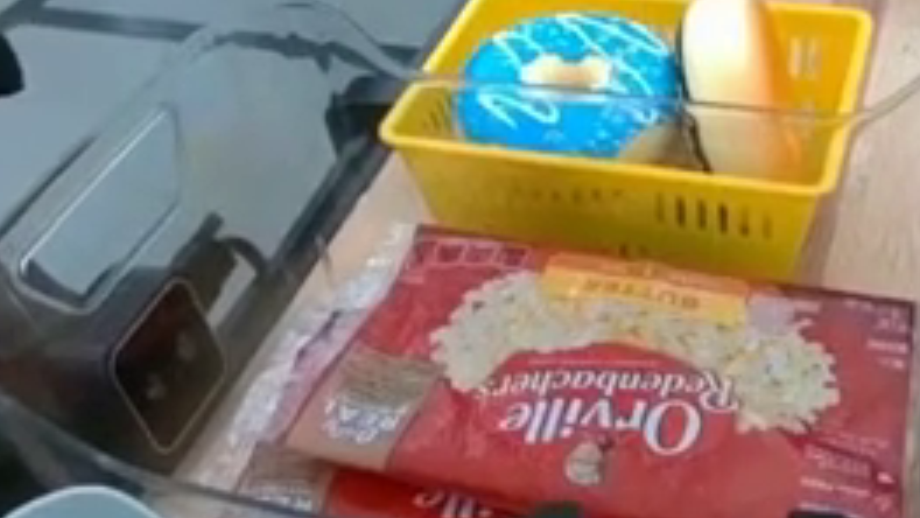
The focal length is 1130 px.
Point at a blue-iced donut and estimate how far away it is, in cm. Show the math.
Location: (568, 50)
Edge pixels: (466, 72), (682, 95)
Span in pixels = √((682 − 466)² + (95 − 72)²) = 217 px
Actual span ≈ 7.7 cm
Distance from the camera = focal length × actual span ÷ span in pixels = 1130 × 7.7 ÷ 217 = 40.1 cm
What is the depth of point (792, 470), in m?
0.29
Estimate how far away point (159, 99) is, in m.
0.33
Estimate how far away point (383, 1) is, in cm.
218.2
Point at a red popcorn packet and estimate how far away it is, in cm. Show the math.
Location: (645, 393)
Edge pixels: (314, 353), (915, 447)
Span in pixels = √((915 − 314)² + (447 − 353)²) = 608 px
Actual span ≈ 16.8 cm
Distance from the camera = focal length × actual span ÷ span in pixels = 1130 × 16.8 ÷ 608 = 31.2 cm
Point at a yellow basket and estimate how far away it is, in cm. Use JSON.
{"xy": [708, 222], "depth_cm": 36.6}
